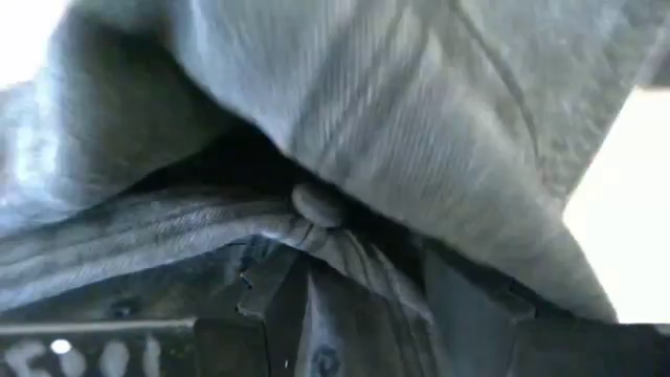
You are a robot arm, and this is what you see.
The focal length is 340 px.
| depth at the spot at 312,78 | 0.07 m |
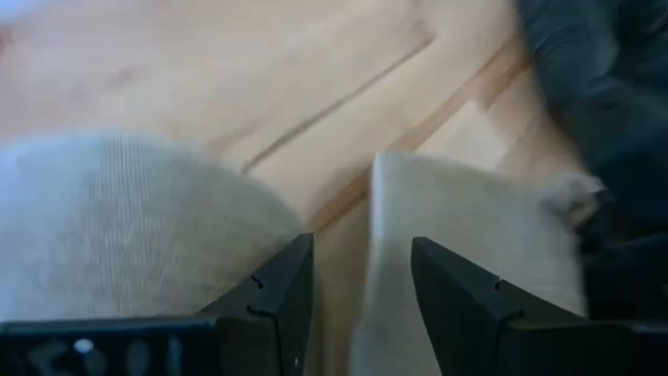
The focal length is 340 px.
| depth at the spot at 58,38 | 0.13 m |
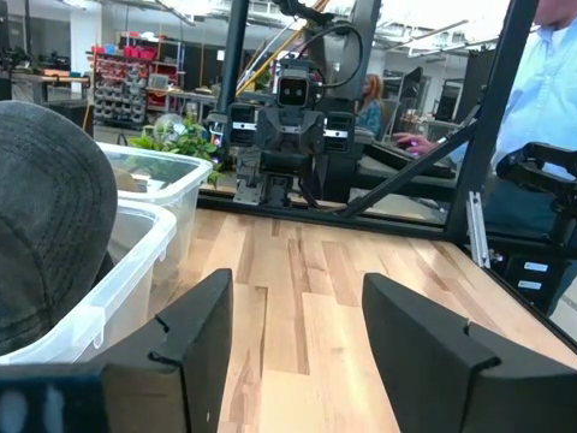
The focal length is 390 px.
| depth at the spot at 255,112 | 0.60 m |
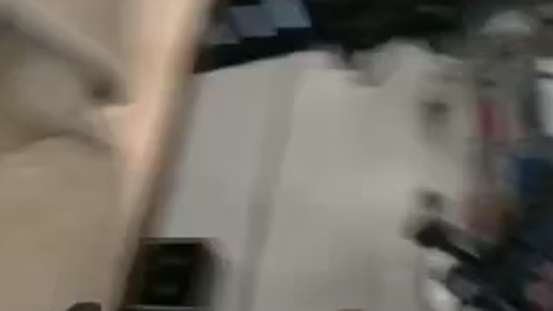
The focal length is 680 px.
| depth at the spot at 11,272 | 0.31 m |
